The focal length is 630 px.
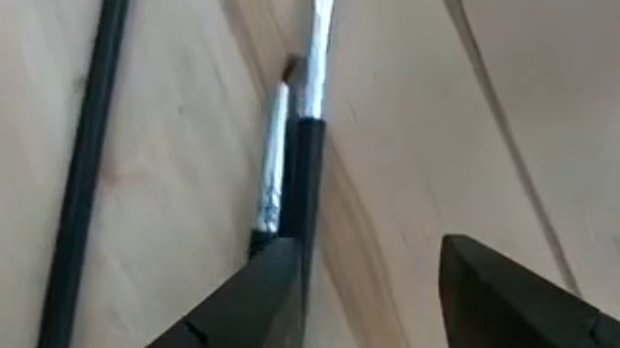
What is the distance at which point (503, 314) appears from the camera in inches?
3.09

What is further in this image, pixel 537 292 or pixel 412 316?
pixel 412 316

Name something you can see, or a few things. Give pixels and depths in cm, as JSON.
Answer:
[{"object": "black-handled brush", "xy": [97, 111], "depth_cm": 13.1}]

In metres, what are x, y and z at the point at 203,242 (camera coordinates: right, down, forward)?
(-0.022, 0.014, 0.131)

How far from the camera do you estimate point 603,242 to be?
126 millimetres

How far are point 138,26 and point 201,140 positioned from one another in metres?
0.028

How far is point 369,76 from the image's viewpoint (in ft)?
0.429

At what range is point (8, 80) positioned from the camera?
0.135m

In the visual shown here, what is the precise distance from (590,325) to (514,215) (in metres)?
0.057

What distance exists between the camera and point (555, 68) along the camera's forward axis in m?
0.128

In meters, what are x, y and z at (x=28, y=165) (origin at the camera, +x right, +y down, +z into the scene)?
(-0.059, -0.002, 0.134)

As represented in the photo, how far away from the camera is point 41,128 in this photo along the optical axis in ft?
0.440

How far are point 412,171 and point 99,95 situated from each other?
6.6 centimetres

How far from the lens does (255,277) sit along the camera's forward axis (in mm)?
88

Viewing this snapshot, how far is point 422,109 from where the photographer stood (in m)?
0.130

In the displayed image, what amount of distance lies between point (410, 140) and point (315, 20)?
0.032m

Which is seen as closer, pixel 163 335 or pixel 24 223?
pixel 163 335
